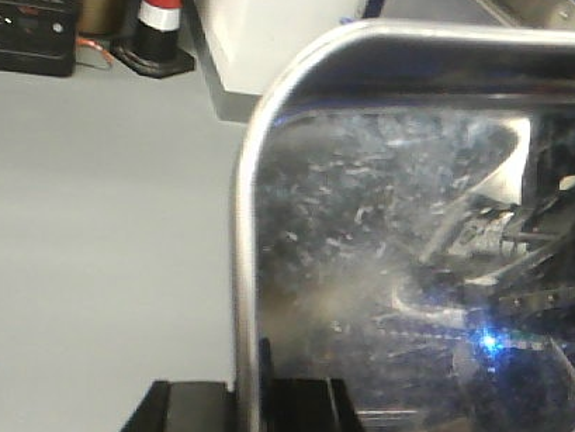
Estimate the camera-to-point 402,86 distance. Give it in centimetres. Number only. 17.3
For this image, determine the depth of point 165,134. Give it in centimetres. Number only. 205.1
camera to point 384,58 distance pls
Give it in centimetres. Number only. 16.0
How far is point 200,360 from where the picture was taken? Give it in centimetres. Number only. 145.8
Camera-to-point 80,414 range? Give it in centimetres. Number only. 127.6
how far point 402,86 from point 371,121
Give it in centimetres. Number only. 1.2
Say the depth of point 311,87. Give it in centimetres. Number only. 16.4
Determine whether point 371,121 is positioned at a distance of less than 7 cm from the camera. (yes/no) no
